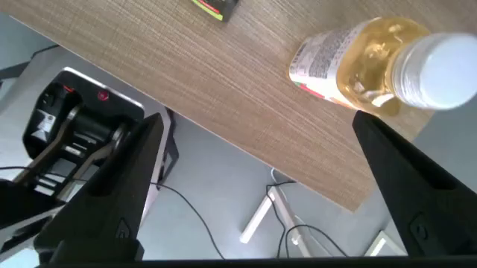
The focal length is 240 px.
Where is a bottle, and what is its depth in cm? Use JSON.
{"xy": [380, 65], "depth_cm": 13.6}
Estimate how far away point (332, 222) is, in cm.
126.5
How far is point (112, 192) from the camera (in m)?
0.076
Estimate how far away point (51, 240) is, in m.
0.061
